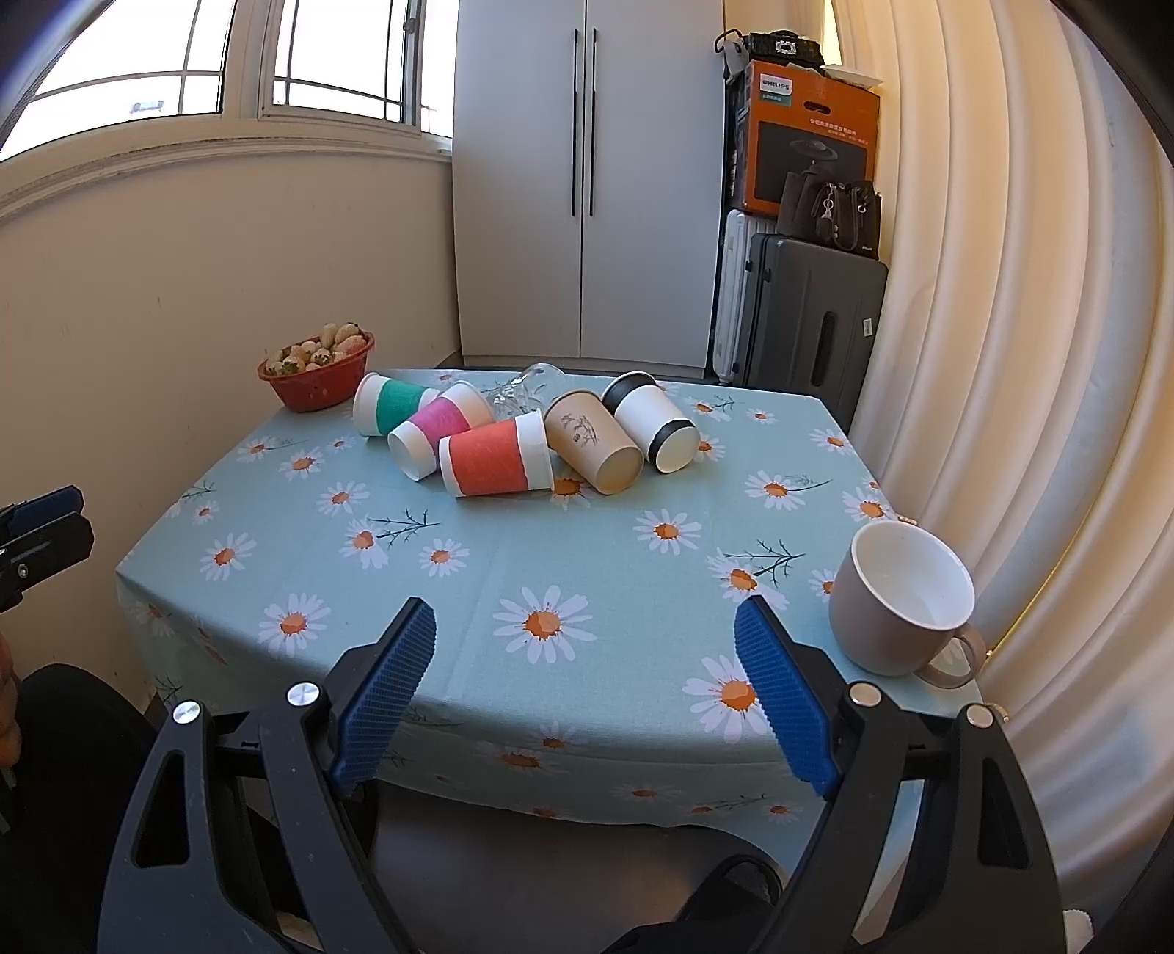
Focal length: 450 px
**Question:** How wide should I open the fingers to get around the brown cup at (585,435)? Answer in a sentence.
**Answer:** From the image, the width of the brown cup at (585,435) is estimated at 0.056 meters.

**Question:** How long does the brown cup at (585,435) measure from end to end? Answer in a sentence.
**Answer:** The physical length of the brown cup at (585,435) comes to roughly 0.103 meters.

**Question:** Not the pixel distance, the real one: how far is the black-banded white cup at (654,422) from the beige mug at (902,591)? Answer in a sentence.
**Answer:** A straight line from the black-banded white cup at (654,422) to the beige mug at (902,591) would be 0.263 meters long.

